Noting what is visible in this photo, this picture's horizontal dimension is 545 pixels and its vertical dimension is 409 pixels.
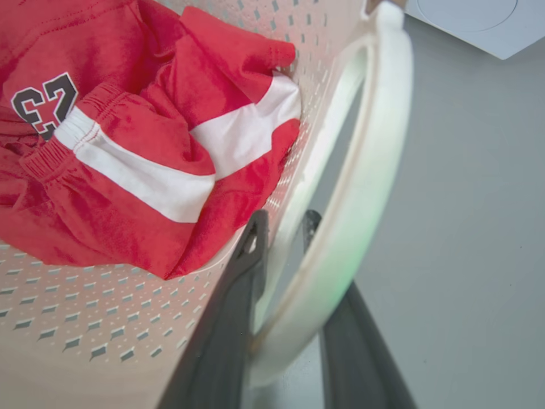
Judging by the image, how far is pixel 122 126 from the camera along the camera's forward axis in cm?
18.0

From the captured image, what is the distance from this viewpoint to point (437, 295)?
0.412 m

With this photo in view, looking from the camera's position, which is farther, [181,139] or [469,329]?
[469,329]

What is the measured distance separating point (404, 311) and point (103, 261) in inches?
14.82

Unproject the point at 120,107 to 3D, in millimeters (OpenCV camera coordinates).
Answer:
(-98, -63, 180)

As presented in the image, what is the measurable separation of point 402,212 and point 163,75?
1.193 ft

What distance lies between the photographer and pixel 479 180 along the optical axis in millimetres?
421

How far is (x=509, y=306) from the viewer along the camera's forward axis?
418mm

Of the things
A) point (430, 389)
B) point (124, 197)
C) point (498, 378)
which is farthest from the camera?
point (498, 378)

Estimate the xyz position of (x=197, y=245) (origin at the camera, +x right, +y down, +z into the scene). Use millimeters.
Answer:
(-56, 31, 212)

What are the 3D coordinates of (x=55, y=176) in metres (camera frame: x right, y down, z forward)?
(-0.140, -0.018, 0.182)

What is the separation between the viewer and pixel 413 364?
321 millimetres

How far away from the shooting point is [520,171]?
42.2 cm

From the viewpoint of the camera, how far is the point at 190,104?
0.208m

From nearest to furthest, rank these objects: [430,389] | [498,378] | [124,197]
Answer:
[124,197], [430,389], [498,378]

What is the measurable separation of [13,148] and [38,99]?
5.5cm

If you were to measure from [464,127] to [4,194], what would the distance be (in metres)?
0.546

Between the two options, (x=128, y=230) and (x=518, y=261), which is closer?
(x=128, y=230)

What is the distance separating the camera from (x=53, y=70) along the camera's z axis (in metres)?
0.174

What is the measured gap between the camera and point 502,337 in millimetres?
412

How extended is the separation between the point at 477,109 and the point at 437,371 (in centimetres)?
38.1

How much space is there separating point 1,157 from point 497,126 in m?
0.596

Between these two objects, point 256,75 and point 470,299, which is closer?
point 256,75
